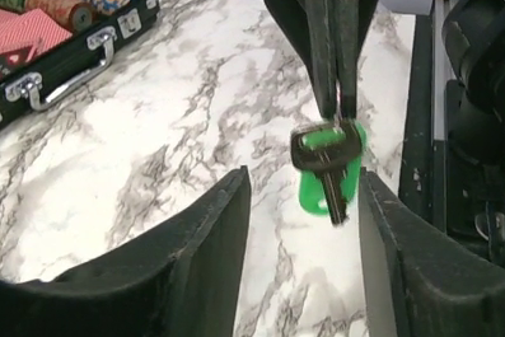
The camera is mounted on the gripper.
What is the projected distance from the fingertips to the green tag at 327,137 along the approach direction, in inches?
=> 0.8 inches ahead.
